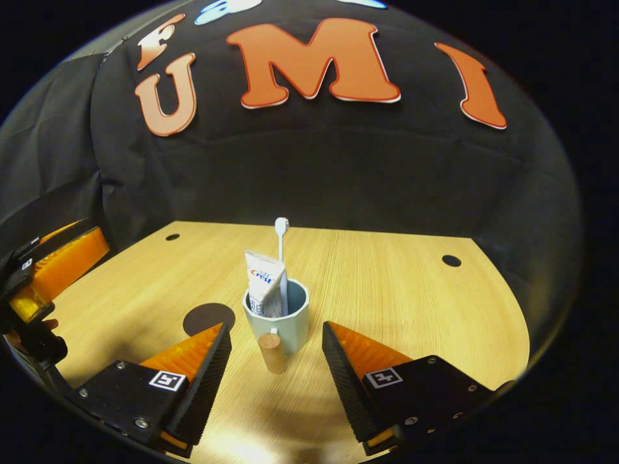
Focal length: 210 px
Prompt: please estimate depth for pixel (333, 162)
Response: ~52.9 cm.

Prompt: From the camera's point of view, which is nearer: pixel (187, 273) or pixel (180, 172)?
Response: Pixel (187, 273).

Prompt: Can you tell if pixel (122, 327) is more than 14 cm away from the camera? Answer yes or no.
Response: Yes.

